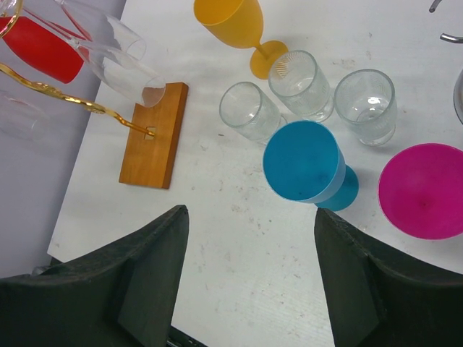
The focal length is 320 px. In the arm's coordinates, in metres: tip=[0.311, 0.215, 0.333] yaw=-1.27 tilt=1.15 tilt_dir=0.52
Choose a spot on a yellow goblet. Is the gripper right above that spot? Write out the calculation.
Yellow goblet: pixel (230, 17)
Spot straight below the gripper: (359, 233)
Gap right in the image ≈ -0.115 m
Gap up in the image ≈ 0.269 m
Image right, in the arm's axes = (cos(yaw), sin(yaw)) = (cos(-1.27), sin(-1.27)) = (0.296, -0.955)
Image up, in the arm's axes = (-sin(yaw), cos(yaw)) = (0.955, 0.296)
Move = gap right × image right + gap up × image up = -0.115 × (0.296, -0.955) + 0.269 × (0.955, 0.296) = (0.223, 0.189) m
Goal = tip + move = (0.311, 0.215) + (0.223, 0.189) = (0.534, 0.404) m
Distance to move = √(0.223² + 0.189²) = 0.292 m
Lined up (within 0.02 m)? 0.292 ≥ 0.02, so no
